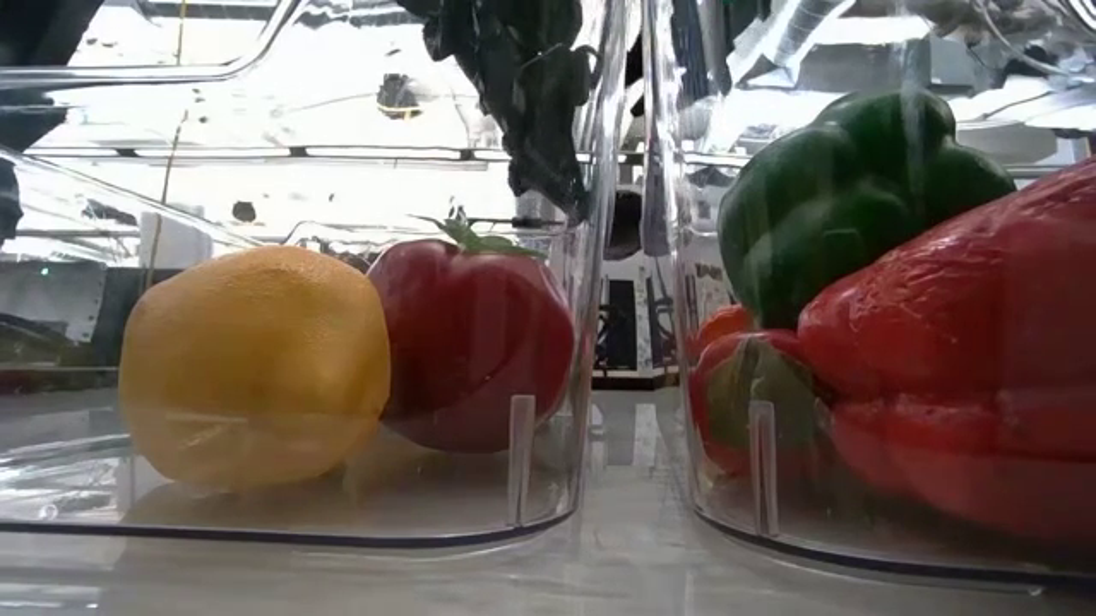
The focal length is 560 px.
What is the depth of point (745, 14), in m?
0.485
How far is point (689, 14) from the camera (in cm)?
42.9
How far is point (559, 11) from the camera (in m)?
0.499
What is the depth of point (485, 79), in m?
0.469
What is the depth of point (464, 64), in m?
0.485
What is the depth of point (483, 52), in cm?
47.2
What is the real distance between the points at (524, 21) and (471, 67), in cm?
6.9
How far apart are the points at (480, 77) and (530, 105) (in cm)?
4.9
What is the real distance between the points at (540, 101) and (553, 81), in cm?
4.1
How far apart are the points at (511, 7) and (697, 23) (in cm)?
16.7
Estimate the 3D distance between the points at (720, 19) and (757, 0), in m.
0.037
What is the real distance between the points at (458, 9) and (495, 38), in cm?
4.3
